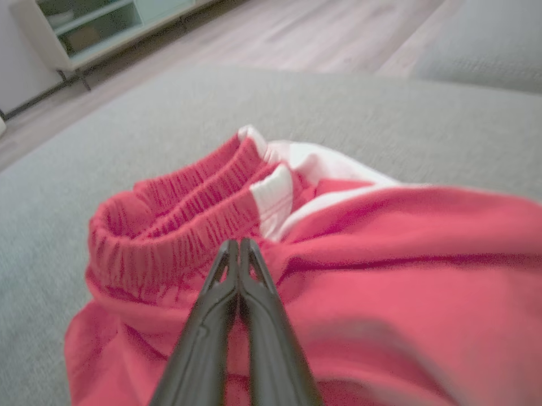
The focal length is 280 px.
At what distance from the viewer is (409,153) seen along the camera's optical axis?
0.594 ft

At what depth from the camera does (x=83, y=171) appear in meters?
0.244

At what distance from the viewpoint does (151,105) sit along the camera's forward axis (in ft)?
1.088

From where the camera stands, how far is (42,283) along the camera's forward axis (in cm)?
15.7

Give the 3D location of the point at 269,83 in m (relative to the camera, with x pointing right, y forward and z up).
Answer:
(-0.003, 0.309, 0.127)

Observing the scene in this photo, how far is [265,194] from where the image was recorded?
12.3 cm

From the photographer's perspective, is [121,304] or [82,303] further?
[82,303]

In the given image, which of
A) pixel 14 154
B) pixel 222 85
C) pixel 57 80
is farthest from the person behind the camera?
pixel 57 80

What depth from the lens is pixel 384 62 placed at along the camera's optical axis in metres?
1.166

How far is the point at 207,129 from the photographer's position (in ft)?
0.816

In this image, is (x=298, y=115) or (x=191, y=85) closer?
(x=298, y=115)

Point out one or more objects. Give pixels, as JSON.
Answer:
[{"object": "garment", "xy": [382, 254]}]

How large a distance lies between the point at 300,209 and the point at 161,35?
261.5 cm

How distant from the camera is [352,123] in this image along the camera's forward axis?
0.718 feet

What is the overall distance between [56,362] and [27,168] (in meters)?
0.264

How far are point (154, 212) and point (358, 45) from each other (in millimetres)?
1450

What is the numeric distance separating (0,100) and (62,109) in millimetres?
426

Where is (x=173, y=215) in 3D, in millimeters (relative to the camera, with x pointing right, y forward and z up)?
(-44, 121, -6)
